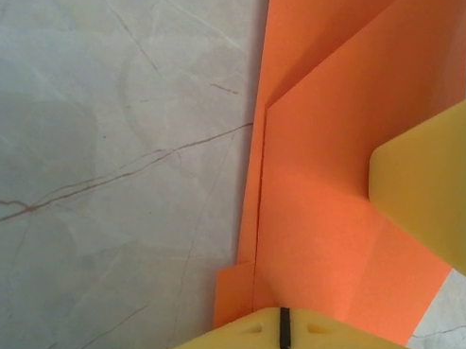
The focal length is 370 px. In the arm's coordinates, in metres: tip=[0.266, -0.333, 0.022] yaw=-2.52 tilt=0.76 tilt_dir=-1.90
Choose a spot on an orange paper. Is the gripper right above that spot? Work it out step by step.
Orange paper: at (368, 37)
Spot straight below the gripper: (275, 322)
Error right in the image: about 0.021 m
Error up in the image: about 0.074 m
Image right, in the arm's axes = (cos(yaw), sin(yaw)) = (cos(-2.52), sin(-2.52)) = (-0.813, -0.582)
Image up, in the arm's axes = (-sin(yaw), cos(yaw)) = (0.582, -0.813)
Move = error right * image right + error up * image up = 0.021 * (-0.813, -0.582) + 0.074 * (0.582, -0.813) = (0.026, -0.072) m
New position = tip + move = (0.266, -0.333) + (0.026, -0.072) = (0.292, -0.405) m
Length of the move = sqrt(0.026^2 + (-0.072)^2) = 0.077 m
Lined up (within 0.02 m)? 0.077 >= 0.02, so no
